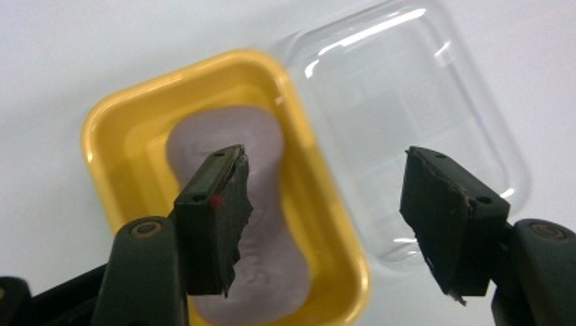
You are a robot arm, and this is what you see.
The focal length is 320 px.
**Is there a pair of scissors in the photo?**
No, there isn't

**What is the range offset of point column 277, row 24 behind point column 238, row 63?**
about 1.5 in

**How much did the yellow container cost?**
Can't tell from the photo

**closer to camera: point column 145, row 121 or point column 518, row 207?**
point column 145, row 121

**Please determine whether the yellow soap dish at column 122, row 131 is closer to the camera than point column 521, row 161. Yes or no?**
yes

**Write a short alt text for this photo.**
Gripper above a yellow tray and clear plastic tray

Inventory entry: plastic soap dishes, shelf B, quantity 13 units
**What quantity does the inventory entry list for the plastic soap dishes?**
13 units

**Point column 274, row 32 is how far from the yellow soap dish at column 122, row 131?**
about 3.7 in

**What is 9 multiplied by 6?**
9 multiplied by 6 is 54.

